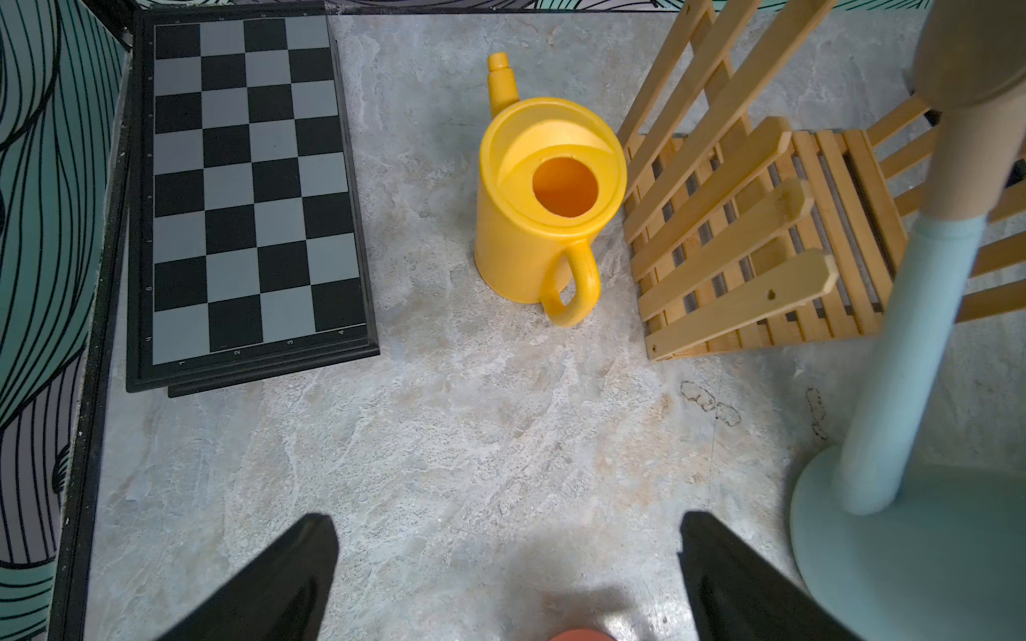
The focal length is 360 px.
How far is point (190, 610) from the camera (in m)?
0.247
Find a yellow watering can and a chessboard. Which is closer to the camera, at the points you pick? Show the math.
Yellow watering can: at (553, 165), depth ≈ 22.9 cm
Chessboard: at (247, 255), depth ≈ 27.2 cm
Comparison: 22.9 < 27.2
Closer: yellow watering can
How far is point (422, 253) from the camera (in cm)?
32.6
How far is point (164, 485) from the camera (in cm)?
26.2
